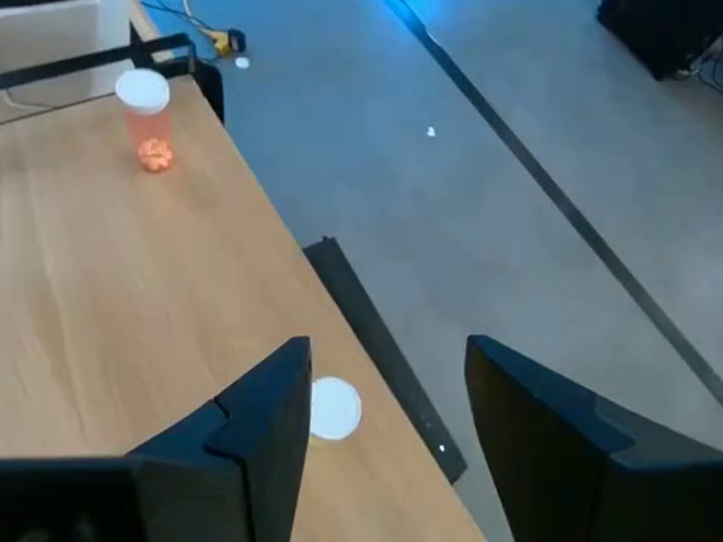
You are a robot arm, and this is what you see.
Operator: Edge to edge, how wide is the cap located at (140, 83) in millimeters? Answer in JSON.
Robot: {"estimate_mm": 28}
Operator: what is distance of the cap located at (140, 83) to the camera
In millimeters, please. Answer in JSON.
Robot: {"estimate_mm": 259}
